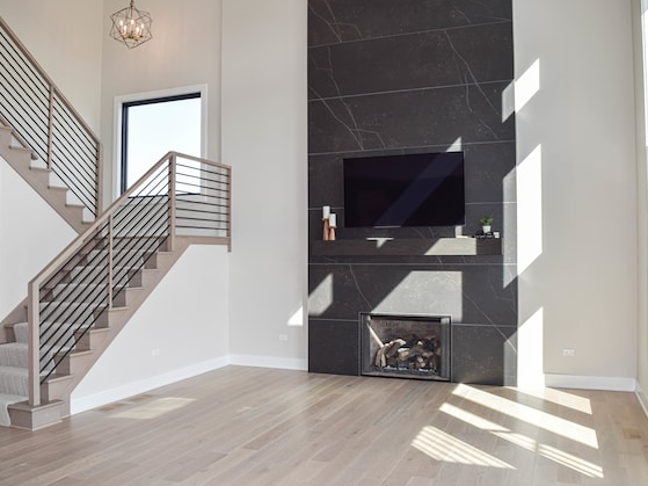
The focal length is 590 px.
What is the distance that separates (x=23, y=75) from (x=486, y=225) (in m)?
6.02

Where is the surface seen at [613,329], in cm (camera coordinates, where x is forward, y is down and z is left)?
(585, 87, -290)

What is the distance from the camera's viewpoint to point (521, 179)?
6.18 metres

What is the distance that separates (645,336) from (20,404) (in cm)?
542

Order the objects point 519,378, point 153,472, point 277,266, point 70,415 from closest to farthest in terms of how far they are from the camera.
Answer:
point 153,472
point 70,415
point 519,378
point 277,266

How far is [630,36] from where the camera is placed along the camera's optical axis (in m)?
5.84

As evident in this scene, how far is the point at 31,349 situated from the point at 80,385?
632mm

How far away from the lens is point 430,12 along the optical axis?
655cm

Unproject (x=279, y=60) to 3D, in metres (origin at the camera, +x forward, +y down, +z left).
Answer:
(7.43, -2.29, 0.55)

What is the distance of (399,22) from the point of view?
22.0ft

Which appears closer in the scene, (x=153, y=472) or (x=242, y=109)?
(x=153, y=472)

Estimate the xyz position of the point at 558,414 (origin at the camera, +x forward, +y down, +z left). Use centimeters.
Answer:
(499, 146, -200)

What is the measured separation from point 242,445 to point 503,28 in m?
4.91

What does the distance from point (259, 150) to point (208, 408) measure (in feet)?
11.2

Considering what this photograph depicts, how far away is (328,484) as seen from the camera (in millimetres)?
3539

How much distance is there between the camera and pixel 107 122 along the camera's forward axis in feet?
28.5

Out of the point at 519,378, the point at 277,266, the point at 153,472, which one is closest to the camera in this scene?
the point at 153,472

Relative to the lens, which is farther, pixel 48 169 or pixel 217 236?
pixel 217 236

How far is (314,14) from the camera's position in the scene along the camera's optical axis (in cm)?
716

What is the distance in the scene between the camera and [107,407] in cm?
535

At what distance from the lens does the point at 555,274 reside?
603cm

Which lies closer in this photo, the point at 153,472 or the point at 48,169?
the point at 153,472

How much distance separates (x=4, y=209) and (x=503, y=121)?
5258 millimetres
